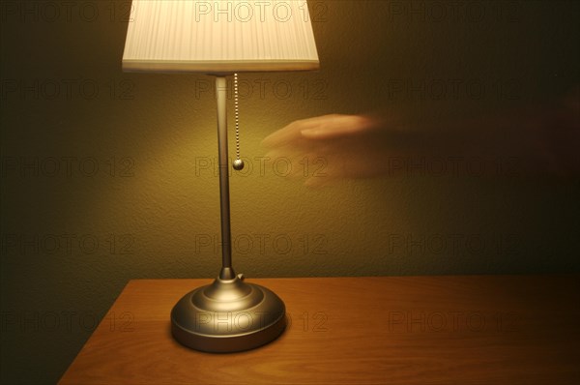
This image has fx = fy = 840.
Along the viewing direction, how far away is the round metal base at 228,316 in millimeters? A rough figure will do.
961 millimetres
Compute the norm of the vector from the round metal base at 228,316 to the lamp stem at 223,181. Measure in millimeters. A rough figure will do.
158 millimetres
Can u tell how long the round metal base at 228,316 is
Measure in millimeters. A rough figure will do.
132 millimetres
